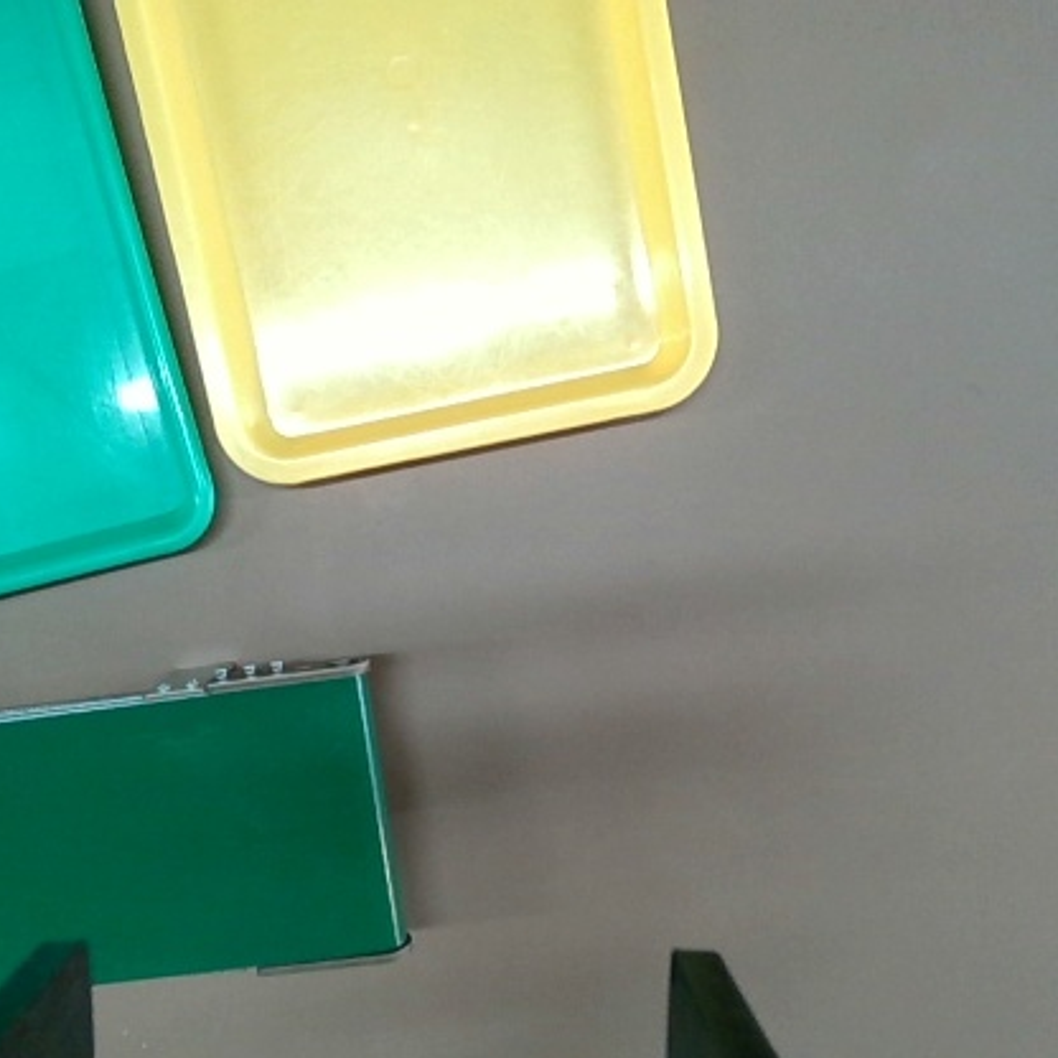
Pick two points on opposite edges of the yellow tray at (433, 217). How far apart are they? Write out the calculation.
Physical size: about 26.6 cm
Edges: (173, 247), (688, 165)
Size in pixels = sqrt((688 - 173)^2 + (247 - 165)^2) = 521 px
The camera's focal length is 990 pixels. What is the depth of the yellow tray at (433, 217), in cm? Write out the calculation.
Depth = focal length * physical size / size in pixels = 990 * 26.6 / 521 = 50.5 cm
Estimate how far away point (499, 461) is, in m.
0.541
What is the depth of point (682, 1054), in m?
0.139
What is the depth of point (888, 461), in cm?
53.6
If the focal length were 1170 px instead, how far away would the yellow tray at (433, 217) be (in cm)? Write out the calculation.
Depth = focal length * physical size / size in pixels = 1170 * 26.6 / 521 = 59.7 cm
